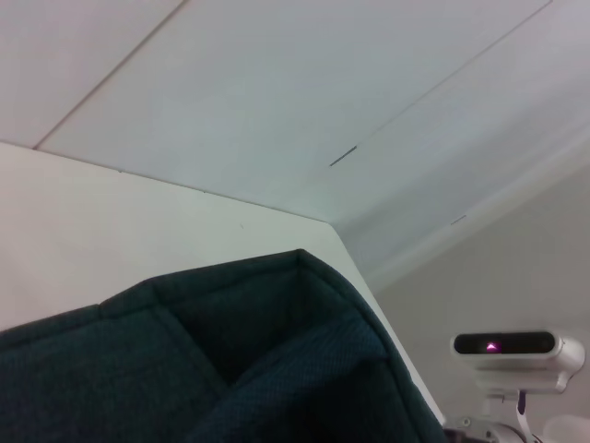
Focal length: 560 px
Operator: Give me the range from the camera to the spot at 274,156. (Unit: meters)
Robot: Maybe 0.630 m.
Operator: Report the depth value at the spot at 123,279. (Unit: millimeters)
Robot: 433 mm or so.
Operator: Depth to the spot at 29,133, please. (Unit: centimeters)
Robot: Close to 42.1 cm.
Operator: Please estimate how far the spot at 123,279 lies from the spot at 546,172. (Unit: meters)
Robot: Estimated: 1.126 m.
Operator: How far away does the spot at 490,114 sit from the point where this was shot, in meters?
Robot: It's roughly 0.812 m from the lens.
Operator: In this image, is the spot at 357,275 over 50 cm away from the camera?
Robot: Yes.
